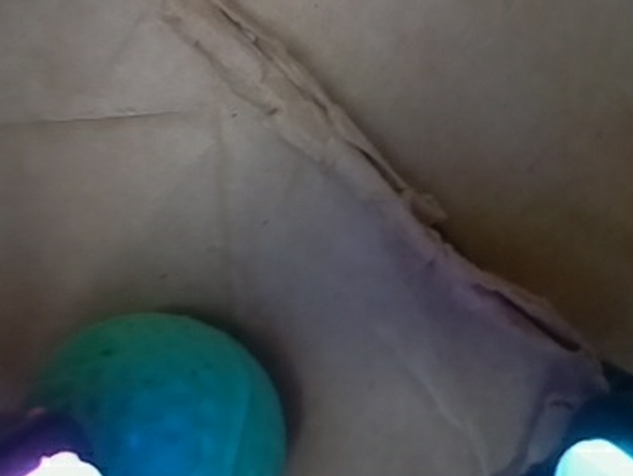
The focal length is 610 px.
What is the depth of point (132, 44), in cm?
10.5
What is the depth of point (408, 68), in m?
0.10
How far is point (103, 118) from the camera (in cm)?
10.9
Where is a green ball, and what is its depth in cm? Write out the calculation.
Pixel: (189, 471)
Endpoints: (105, 472), (272, 387)
Size in the image = sqrt((272 - 105)^2 + (472 - 387)^2) = 187 px
Real size: about 2.8 cm
Distance from the camera = focal length * real size / size in the image = 610 * 2.8 / 187 = 9.1 cm
